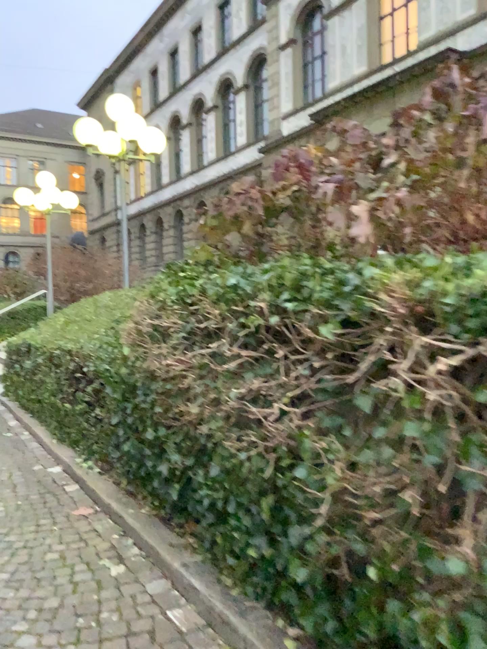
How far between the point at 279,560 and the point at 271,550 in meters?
0.07

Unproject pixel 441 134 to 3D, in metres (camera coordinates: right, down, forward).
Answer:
(0.95, -0.88, 2.57)

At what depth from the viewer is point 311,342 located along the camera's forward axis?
2.34m

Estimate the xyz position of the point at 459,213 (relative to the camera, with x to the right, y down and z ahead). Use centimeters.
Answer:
(102, -49, 252)

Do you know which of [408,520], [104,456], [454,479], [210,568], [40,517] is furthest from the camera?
[104,456]

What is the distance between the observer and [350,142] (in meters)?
3.40

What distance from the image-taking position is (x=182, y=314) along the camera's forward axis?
3.14 m

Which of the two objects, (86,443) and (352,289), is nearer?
(352,289)

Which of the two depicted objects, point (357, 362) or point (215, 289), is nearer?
point (357, 362)

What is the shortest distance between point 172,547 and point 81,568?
0.49 m

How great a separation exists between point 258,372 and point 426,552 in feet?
3.77

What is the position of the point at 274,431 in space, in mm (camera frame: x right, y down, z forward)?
(121, 435, 2057)

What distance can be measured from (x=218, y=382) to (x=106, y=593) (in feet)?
3.77

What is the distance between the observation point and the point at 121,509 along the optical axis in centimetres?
353

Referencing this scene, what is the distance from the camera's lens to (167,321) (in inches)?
128

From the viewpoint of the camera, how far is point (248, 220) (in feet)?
11.3

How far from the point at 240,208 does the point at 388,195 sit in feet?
2.85

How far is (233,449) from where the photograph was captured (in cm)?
249

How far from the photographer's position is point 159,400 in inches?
124

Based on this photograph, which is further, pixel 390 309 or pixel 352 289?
pixel 352 289

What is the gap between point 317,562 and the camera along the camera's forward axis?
201 centimetres

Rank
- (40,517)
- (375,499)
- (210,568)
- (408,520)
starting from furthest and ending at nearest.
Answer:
(40,517), (210,568), (375,499), (408,520)

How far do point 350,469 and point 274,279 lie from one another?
925 mm
